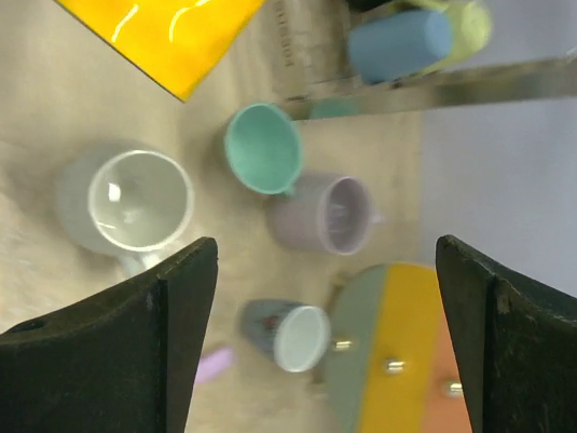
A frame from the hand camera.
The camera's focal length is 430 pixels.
### If a visual-servo error is the white cup at <122, 195>'s pixel position minus the teal cup at <261, 139>'s, does the x part of that error point left or right?
left

### In a mirrored copy of this image, which would be further right, the teal cup at <261, 139> or the white cup at <122, 195>?
the white cup

